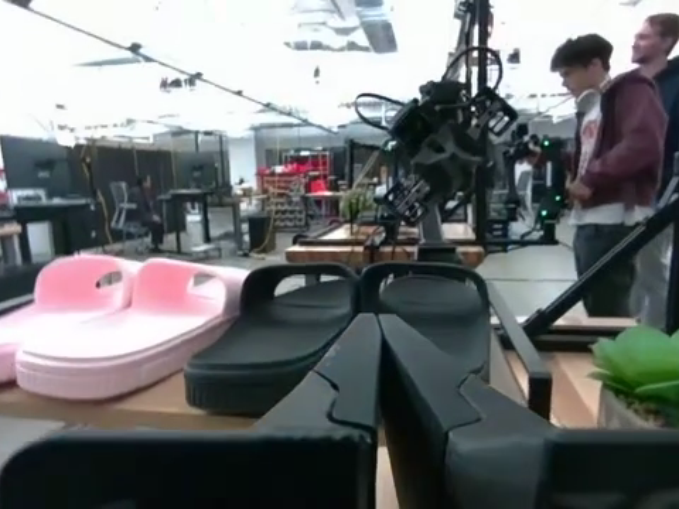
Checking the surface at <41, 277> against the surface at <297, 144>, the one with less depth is the surface at <41, 277>.
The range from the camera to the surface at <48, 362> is 25.6 centimeters.
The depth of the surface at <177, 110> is 504.0 centimeters.
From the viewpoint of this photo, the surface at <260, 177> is 532.4 centimeters away.
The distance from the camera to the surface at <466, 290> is 39.7 centimeters.
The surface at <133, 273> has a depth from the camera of 38.9 centimeters.
